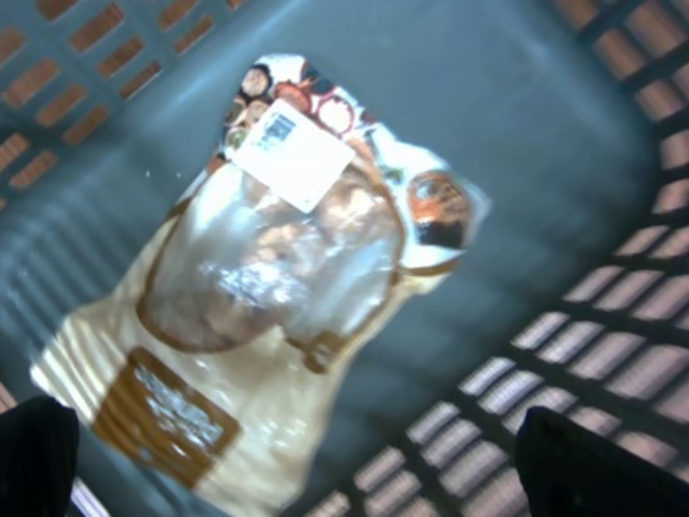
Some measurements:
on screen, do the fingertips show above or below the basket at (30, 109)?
below
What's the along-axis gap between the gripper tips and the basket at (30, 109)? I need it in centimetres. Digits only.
14.6
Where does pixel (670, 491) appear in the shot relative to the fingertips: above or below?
below
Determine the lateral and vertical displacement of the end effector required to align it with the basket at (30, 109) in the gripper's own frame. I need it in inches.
4.7 to the left / 1.6 up
